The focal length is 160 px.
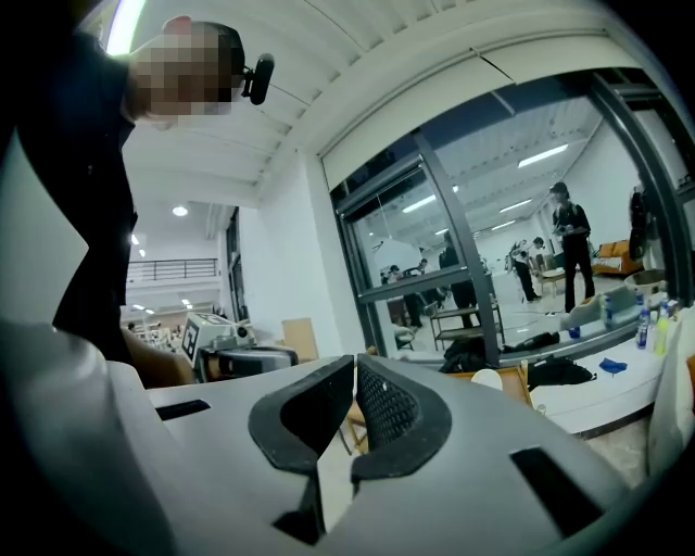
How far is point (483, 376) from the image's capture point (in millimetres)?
429

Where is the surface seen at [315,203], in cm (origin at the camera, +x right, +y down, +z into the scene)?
(-31.6, -61.2, 127.4)

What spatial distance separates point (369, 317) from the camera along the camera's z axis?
1.387 m

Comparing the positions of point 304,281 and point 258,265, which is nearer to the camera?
point 304,281

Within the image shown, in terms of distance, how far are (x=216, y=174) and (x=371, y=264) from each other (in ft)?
7.022

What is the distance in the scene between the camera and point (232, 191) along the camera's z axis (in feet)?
5.443

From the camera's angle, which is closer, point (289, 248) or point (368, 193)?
point (368, 193)

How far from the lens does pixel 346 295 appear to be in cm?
128.4

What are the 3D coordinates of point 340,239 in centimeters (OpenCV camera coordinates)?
(-11.3, -32.6, 138.3)

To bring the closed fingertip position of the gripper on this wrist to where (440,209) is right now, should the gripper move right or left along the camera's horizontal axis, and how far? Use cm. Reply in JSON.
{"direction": "right", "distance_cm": 53.3}

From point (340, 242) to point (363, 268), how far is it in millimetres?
296

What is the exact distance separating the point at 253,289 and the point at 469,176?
4.323 meters

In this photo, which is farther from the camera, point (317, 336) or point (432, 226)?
point (317, 336)

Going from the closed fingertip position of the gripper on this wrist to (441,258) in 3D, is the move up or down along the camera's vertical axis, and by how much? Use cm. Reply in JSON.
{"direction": "up", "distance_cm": 16.9}

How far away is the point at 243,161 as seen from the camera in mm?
1456

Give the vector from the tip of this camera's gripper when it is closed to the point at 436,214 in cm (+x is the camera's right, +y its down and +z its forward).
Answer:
(54.0, -46.1, 85.4)

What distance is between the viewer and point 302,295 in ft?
4.573

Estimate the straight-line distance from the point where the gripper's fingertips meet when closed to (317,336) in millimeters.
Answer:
1303

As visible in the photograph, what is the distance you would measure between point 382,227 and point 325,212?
50.3 cm

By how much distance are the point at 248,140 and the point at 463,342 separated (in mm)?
2674

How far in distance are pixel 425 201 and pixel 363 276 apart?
750 millimetres

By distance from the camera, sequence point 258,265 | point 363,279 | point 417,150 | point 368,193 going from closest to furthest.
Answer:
point 417,150 → point 368,193 → point 363,279 → point 258,265

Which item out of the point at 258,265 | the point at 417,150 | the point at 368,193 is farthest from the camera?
the point at 258,265

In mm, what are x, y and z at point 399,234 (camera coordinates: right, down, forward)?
(335, -321, 1166)

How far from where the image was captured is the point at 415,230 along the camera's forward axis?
1.075 m

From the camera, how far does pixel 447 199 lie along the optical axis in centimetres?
83.3

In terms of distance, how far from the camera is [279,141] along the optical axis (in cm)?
138.9
